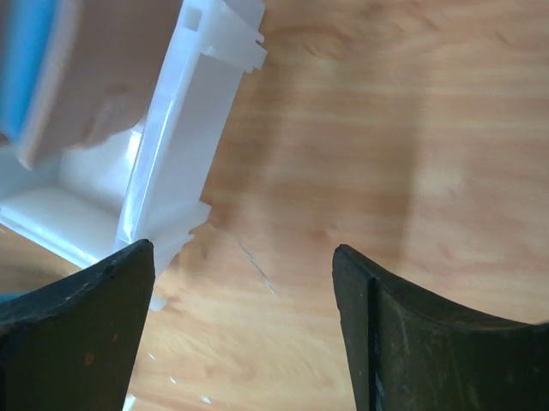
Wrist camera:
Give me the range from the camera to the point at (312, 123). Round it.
Looks like 19 cm.

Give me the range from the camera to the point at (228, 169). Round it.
Looks like 21 cm.

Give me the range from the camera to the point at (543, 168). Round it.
Looks like 17 cm.

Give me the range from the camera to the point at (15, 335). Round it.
Looks like 6 cm.

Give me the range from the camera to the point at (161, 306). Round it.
Looks like 24 cm.

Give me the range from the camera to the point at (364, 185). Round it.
Looks like 19 cm.

